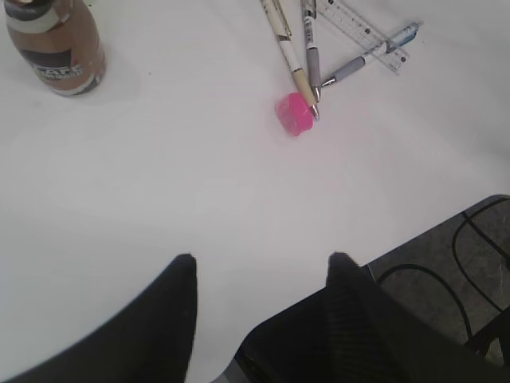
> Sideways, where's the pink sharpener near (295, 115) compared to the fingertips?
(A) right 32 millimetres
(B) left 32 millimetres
(A) right 32 millimetres
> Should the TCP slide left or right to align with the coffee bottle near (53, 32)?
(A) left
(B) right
(A) left
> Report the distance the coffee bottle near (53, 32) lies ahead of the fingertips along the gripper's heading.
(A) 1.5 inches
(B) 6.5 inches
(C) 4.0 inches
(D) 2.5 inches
(B) 6.5 inches
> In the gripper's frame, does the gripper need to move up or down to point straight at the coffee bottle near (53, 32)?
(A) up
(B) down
(A) up
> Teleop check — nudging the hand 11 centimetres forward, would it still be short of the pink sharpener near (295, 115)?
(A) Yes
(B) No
(A) Yes
